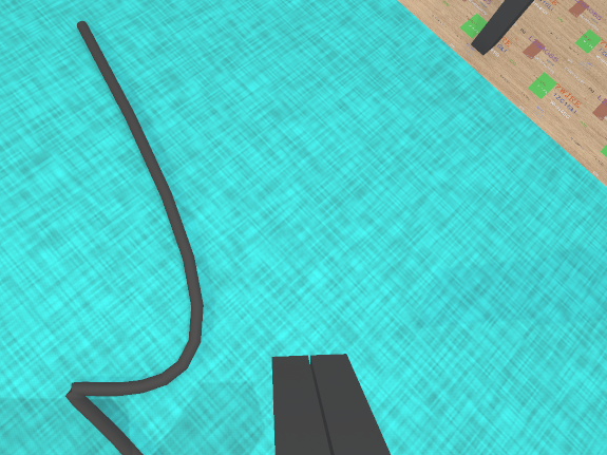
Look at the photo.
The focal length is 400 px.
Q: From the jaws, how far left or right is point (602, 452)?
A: That's 13.3 cm right.
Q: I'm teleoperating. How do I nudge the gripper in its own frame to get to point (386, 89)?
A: 5.3 cm right, 10.1 cm up and 12.6 cm forward, relative to the hand.
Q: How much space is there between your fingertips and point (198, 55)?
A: approx 17.4 cm
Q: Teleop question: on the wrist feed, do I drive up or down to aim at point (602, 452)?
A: Down, in its own frame.
